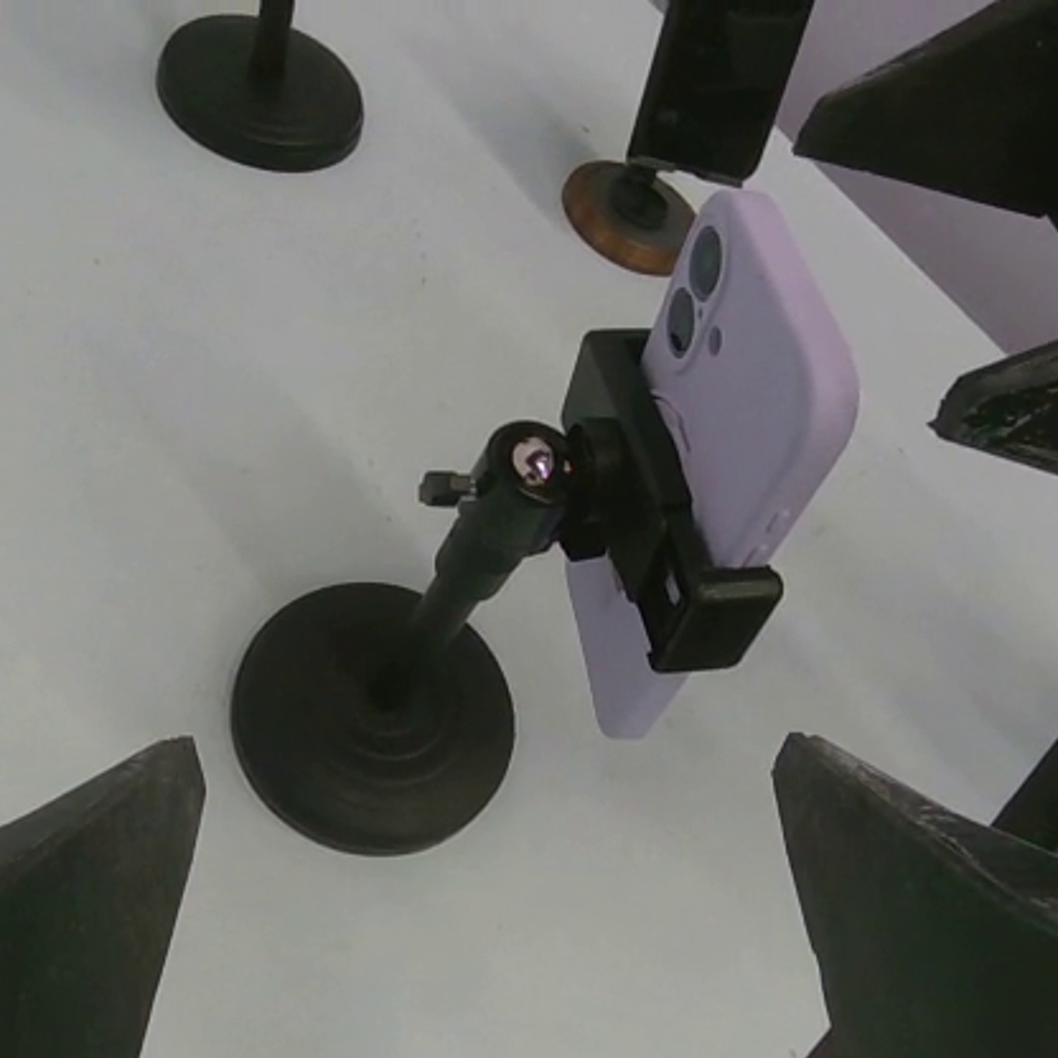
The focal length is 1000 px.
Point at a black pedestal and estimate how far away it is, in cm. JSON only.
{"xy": [367, 776], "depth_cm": 37.6}
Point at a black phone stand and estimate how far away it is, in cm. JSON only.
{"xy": [260, 90], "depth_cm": 53.4}
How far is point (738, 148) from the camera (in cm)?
55.2
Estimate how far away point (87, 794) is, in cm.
11.7
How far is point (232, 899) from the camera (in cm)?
35.4
